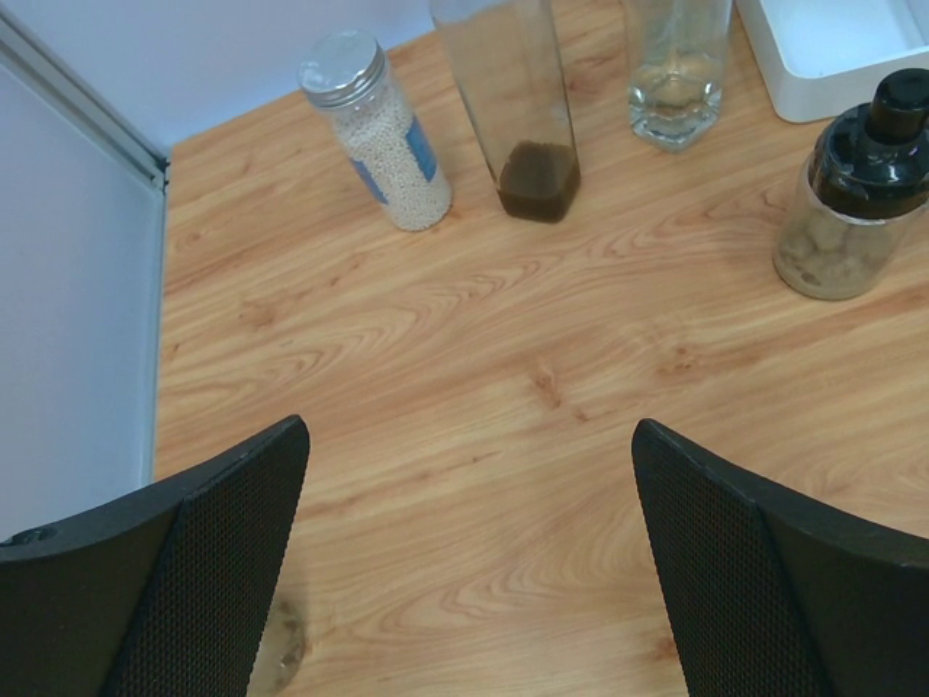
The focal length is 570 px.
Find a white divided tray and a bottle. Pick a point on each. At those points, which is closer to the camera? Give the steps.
White divided tray: pixel (823, 51), depth: about 43.2 cm
Bottle: pixel (346, 79), depth: about 35.1 cm
Depths: 35.1 < 43.2
Answer: bottle
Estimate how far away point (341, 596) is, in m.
0.371
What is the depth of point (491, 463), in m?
0.379
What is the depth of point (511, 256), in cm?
44.2
